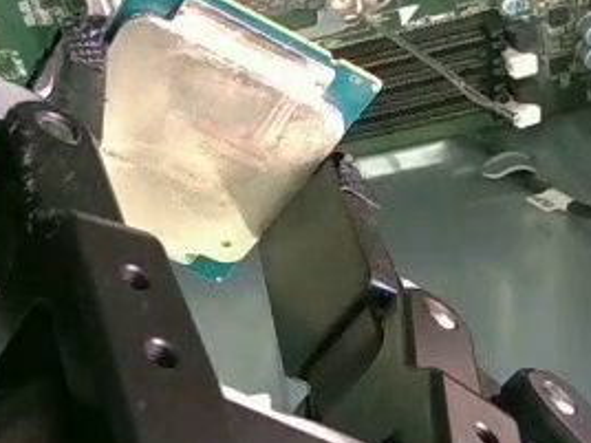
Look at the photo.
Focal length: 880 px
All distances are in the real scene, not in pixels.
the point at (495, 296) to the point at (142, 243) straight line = 198 mm
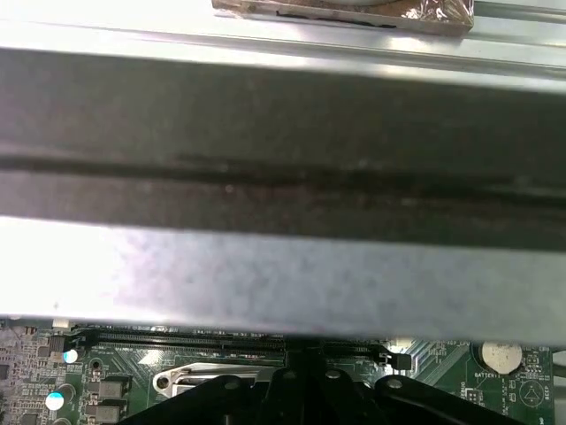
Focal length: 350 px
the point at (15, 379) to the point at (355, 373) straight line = 158 mm
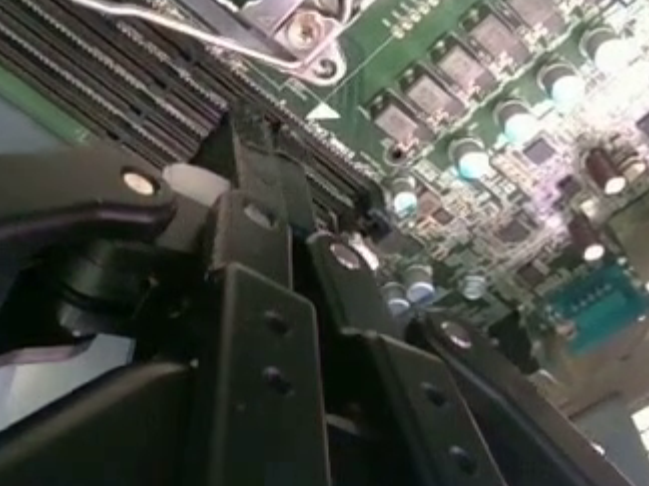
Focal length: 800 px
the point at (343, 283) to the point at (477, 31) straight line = 96 mm
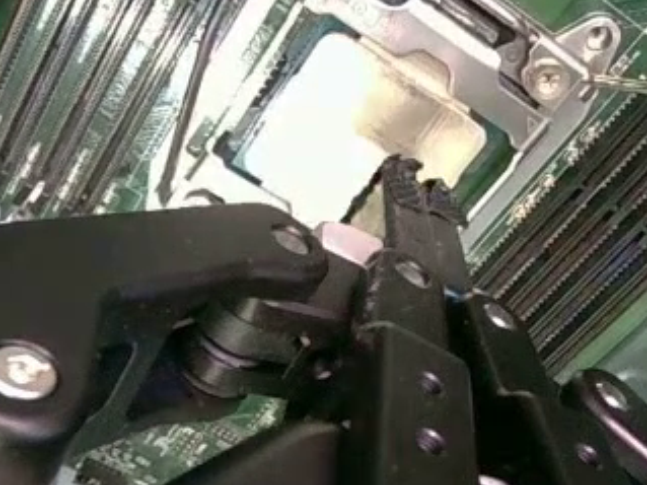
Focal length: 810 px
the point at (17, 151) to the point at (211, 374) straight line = 104 mm
